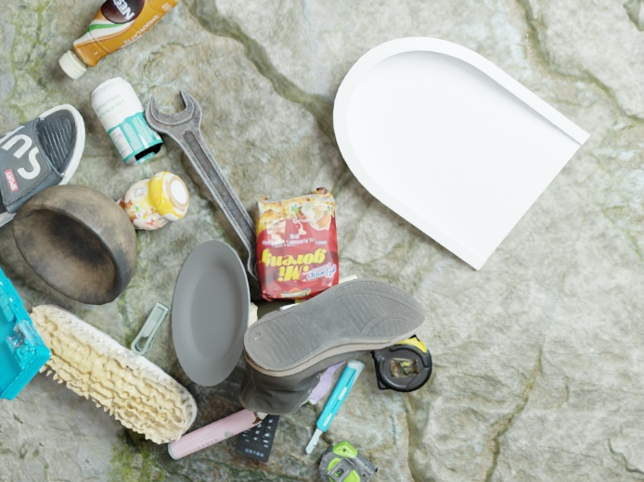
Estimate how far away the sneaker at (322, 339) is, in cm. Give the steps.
Edge pixels: (242, 405), (412, 296)
Physical span across the view: about 23.8 cm
Span in the image = sqrt((412 - 242)^2 + (405 - 296)^2) = 202 px
Focal length: about 850 px
Distance = focal length * physical span / span in the image = 850 * 23.8 / 202 = 100.1 cm
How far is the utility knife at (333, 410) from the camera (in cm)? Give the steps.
Edge pixels: (357, 360), (305, 452)
Physical span across the view: about 13.4 cm
Span in the image = sqrt((357 - 305)^2 + (452 - 360)^2) = 106 px
Distance = focal length * physical span / span in the image = 850 * 13.4 / 106 = 107.5 cm
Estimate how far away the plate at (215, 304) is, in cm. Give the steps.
Edge pixels: (215, 239), (206, 386)
Physical span across the view: about 17.9 cm
Span in the image = sqrt((215 - 206)^2 + (386 - 239)^2) = 147 px
Distance = focal length * physical span / span in the image = 850 * 17.9 / 147 = 103.5 cm
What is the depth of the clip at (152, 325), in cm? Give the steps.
Edge pixels: (166, 304), (136, 353)
Physical span across the view: about 7.5 cm
Span in the image = sqrt((166 - 136)^2 + (353 - 304)^2) = 57 px
Distance = focal length * physical span / span in the image = 850 * 7.5 / 57 = 111.8 cm
